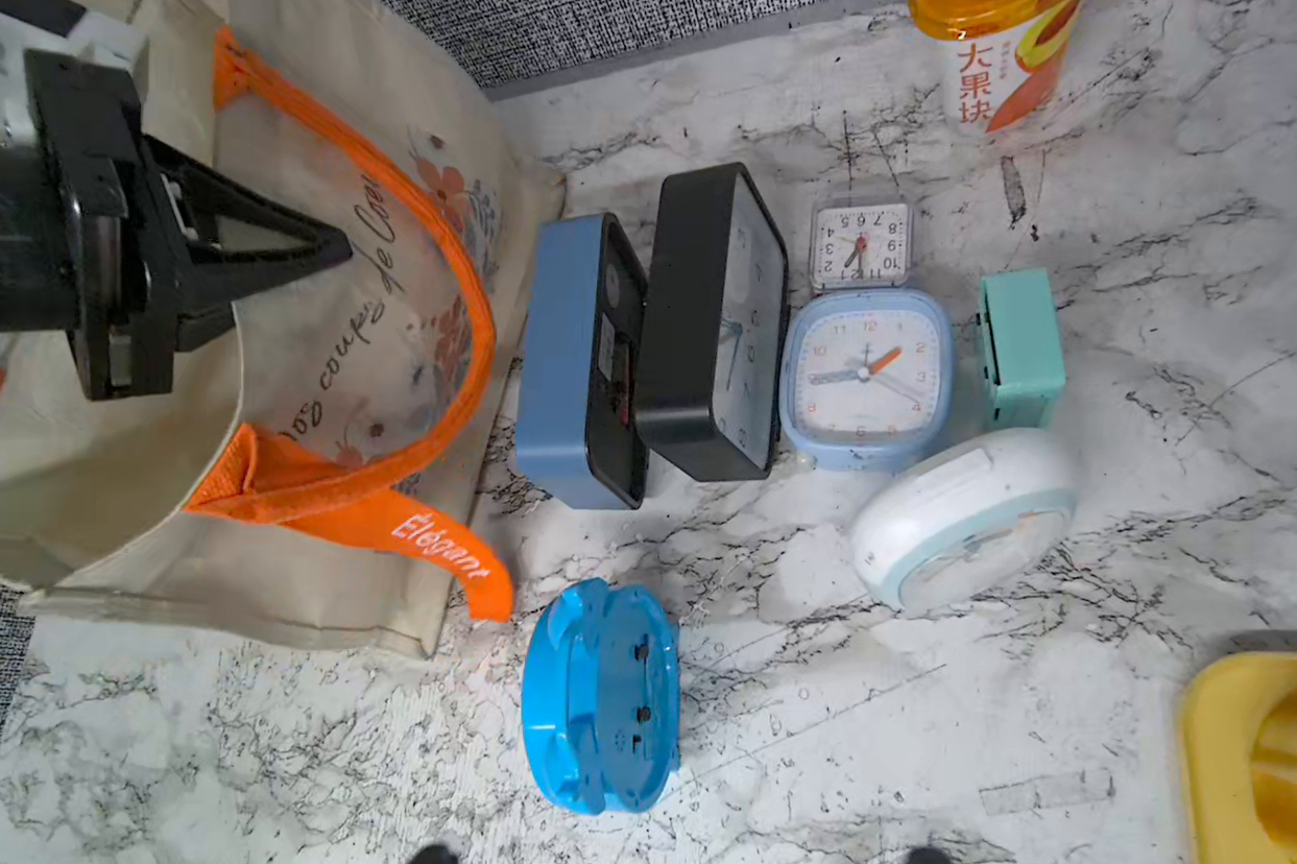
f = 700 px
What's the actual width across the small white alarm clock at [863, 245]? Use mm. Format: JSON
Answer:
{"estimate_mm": 59}
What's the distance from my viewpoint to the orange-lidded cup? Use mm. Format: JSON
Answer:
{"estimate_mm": 370}
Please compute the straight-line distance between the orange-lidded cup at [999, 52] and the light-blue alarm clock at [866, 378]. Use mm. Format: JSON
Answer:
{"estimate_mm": 171}
